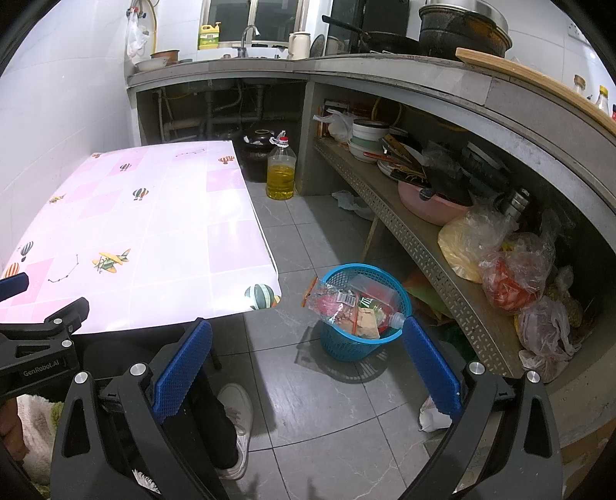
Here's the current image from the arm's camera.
The depth of pixel <275, 105> exceeds that of pixel <283, 429> by 858 millimeters.
The distance separating pixel <275, 159> and pixel <283, 429> is roughly 1168 millimeters.
A straight line from pixel <275, 105> to pixel <172, 149> would be 1081 millimeters long.
Depth-wise, of pixel <287, 302> and pixel <146, 183>, the nearer is pixel <146, 183>.
The range from the camera to pixel <284, 189> is 1248 millimeters.
